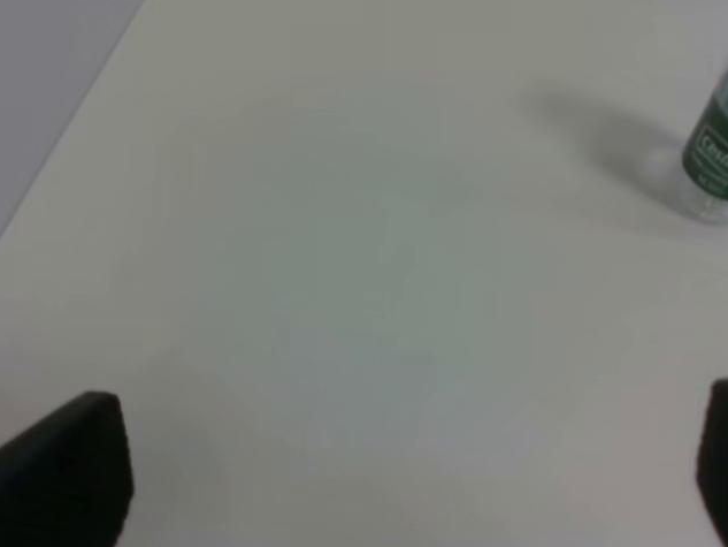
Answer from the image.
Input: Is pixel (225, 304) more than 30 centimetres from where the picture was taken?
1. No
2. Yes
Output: 2. Yes
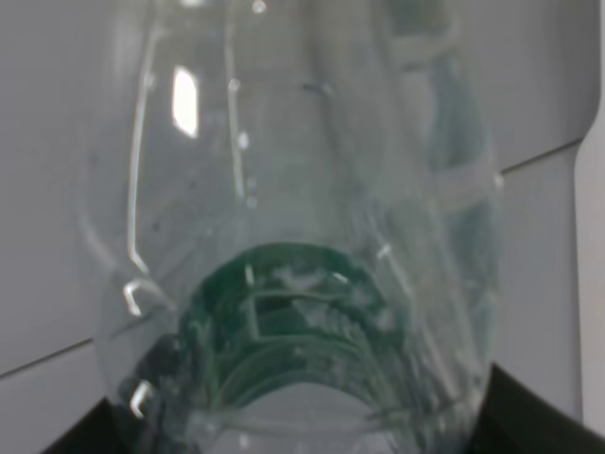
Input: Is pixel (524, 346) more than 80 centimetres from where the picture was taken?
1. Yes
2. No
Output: 2. No
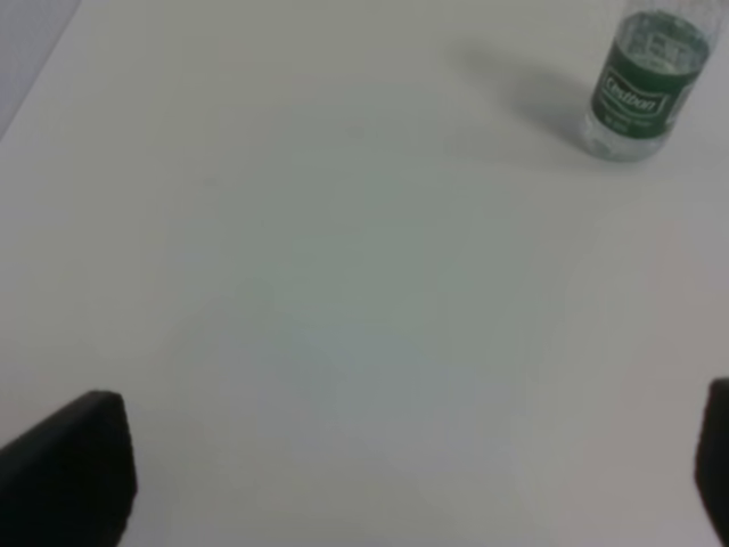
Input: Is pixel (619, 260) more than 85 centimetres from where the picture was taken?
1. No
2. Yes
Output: 1. No
